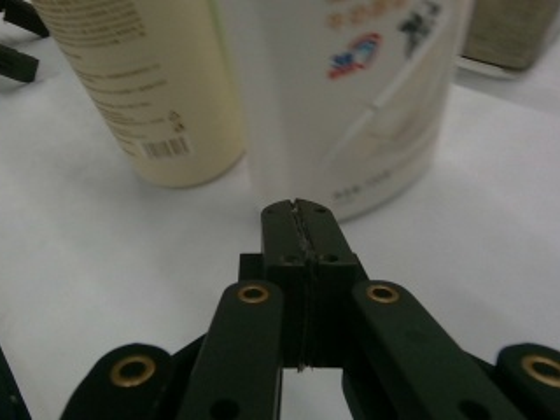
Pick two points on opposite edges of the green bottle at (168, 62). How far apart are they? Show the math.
Actual span ≈ 6.7 cm
Edges: (96, 106), (218, 32)
Span in pixels = √((218 − 96)² + (106 − 32)²) = 143 px
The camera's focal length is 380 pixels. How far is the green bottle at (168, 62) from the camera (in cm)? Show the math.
Depth = focal length × actual span / span in pixels = 380 × 6.7 / 143 = 17.8 cm
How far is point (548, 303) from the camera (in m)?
0.150
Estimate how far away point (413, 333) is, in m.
0.061
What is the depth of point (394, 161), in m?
0.171
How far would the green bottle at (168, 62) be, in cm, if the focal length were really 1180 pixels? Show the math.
Depth = focal length × actual span / span in pixels = 1180 × 6.7 / 143 = 55.3 cm
